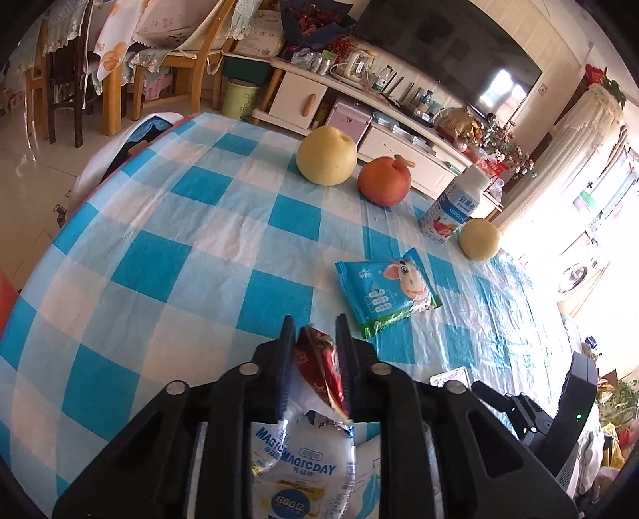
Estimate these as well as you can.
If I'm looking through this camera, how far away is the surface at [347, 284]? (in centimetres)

Looks like 22.1 cm.

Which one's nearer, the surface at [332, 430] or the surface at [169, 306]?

It's the surface at [332, 430].

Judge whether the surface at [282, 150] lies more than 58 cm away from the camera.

Nope

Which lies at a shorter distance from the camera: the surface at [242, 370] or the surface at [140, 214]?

The surface at [242, 370] is the nearer one.

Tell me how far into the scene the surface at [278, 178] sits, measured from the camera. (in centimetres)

Looks like 29.7 cm.

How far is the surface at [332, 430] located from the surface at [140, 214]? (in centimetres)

I get 23.6 cm.

